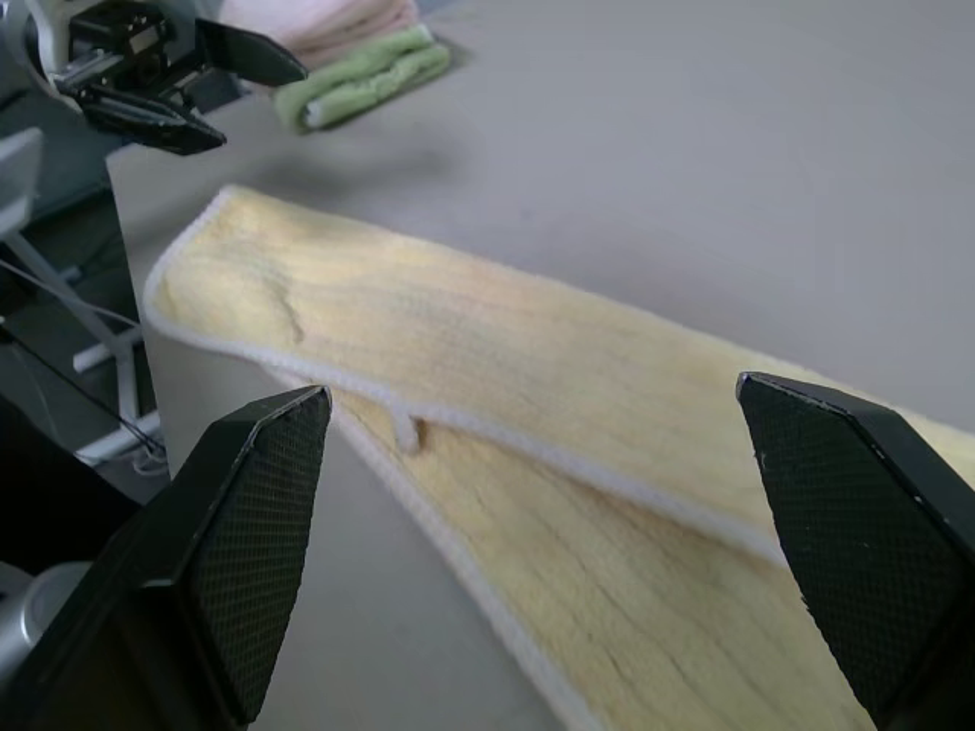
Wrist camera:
distance from camera to the towel at (390, 64)? Tell me briefly.
About 52.6 centimeters.
How far does the towel at (390, 64) extend at its longest? Tell me briefly.
Estimated 16.0 centimeters.
